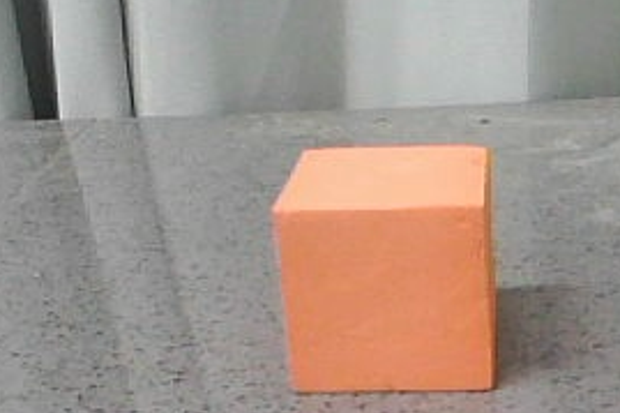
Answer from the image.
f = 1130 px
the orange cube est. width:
6 cm
